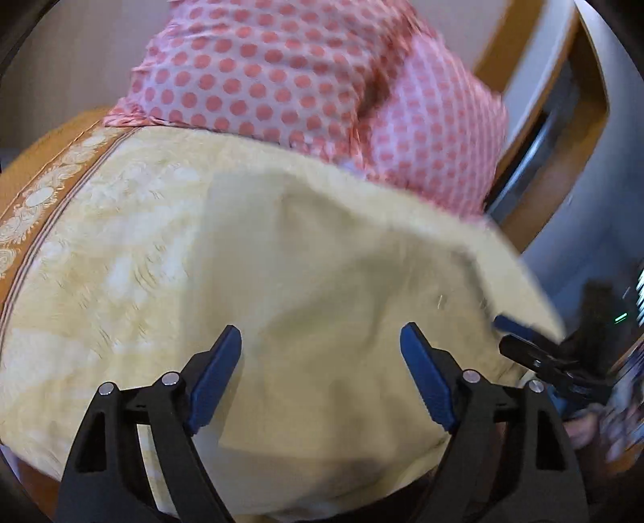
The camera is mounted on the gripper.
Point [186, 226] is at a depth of 7.3 inches.
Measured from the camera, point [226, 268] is 6.9 inches away.
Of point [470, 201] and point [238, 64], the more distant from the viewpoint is point [470, 201].
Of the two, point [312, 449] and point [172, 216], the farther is point [172, 216].
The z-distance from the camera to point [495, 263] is 17.8 inches.
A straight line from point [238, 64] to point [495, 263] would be 24.8 inches long.
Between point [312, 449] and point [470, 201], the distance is 24.8 inches.
